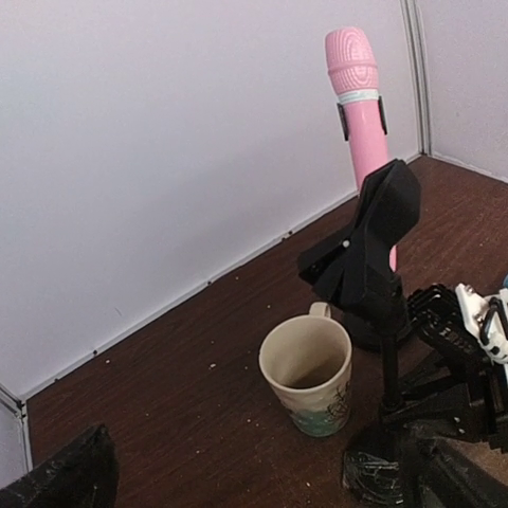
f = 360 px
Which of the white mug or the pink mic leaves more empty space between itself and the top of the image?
the white mug
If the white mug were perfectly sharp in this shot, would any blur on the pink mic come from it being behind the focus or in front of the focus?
in front of the focus
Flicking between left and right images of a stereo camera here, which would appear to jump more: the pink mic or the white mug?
the pink mic
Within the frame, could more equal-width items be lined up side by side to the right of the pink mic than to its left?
no
